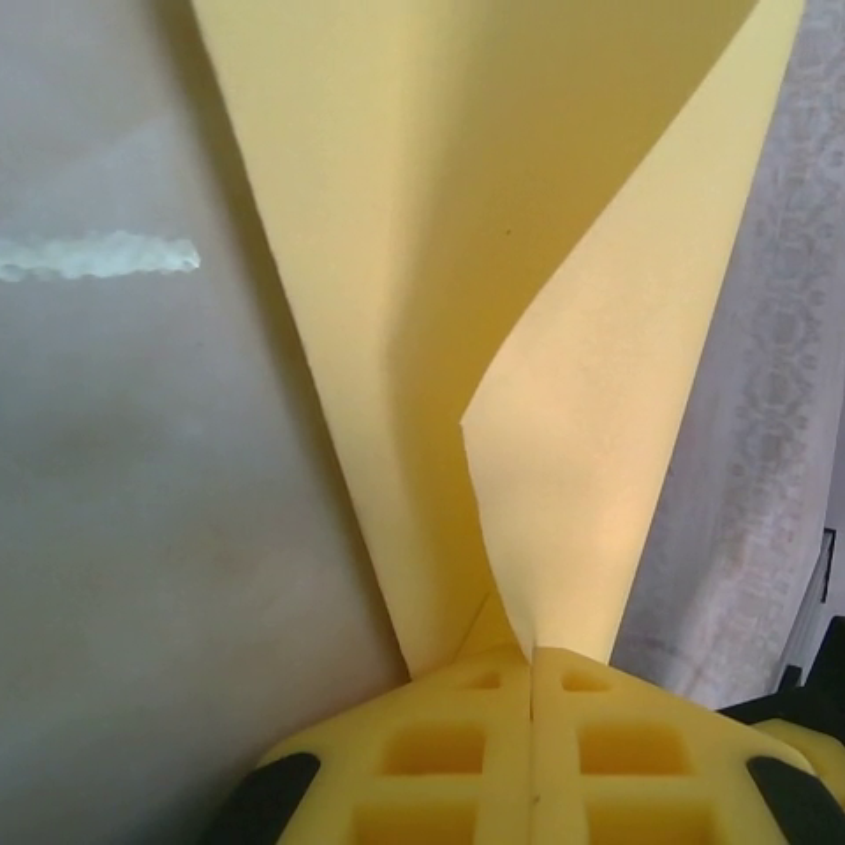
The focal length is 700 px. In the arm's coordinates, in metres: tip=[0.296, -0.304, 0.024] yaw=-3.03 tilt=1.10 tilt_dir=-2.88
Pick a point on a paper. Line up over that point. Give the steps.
Paper: pixel (504, 264)
Spot straight below the gripper: (466, 658)
Gap right in the picture: about 0.000 m
Gap up in the picture: about 0.054 m
Picture right, in the arm's axes = (cos(yaw), sin(yaw)) = (cos(-3.03), sin(-3.03)) = (-0.994, -0.111)
Picture up, in the arm's axes = (-sin(yaw), cos(yaw)) = (0.111, -0.994)
Move = gap right * picture right + gap up * picture up = 0.000 * (-0.994, -0.111) + 0.054 * (0.111, -0.994) = (0.006, -0.054) m
New position = tip + move = (0.296, -0.304) + (0.006, -0.054) = (0.302, -0.358) m
Length of the move = sqrt(0.006^2 + (-0.054)^2) = 0.054 m
Lined up before moving (within 0.02 m)? 0.054 >= 0.02, so no
